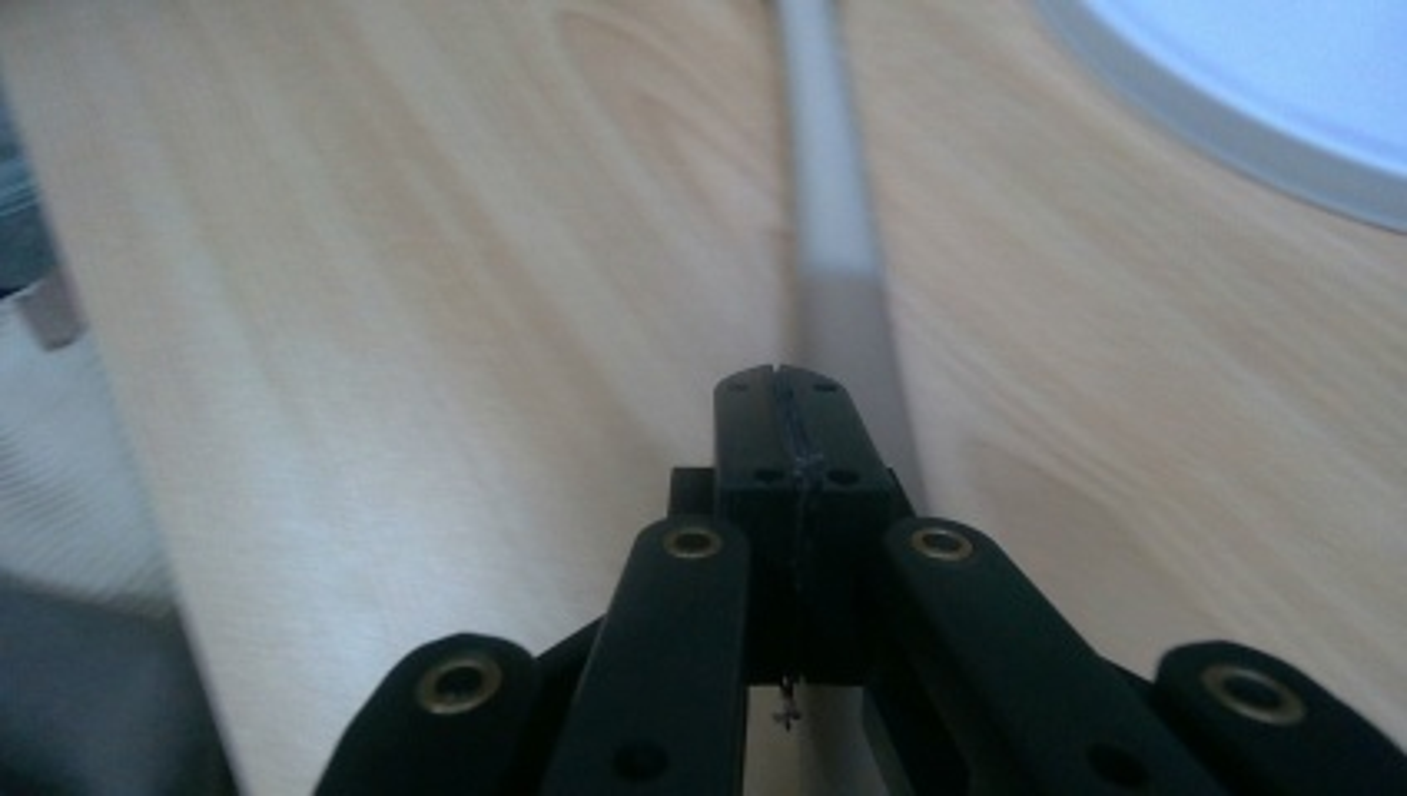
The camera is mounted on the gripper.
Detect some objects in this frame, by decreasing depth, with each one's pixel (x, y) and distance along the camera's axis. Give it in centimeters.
white plate: [1302, 97]; 15.6 cm
white plastic stick: [844, 333]; 13.9 cm

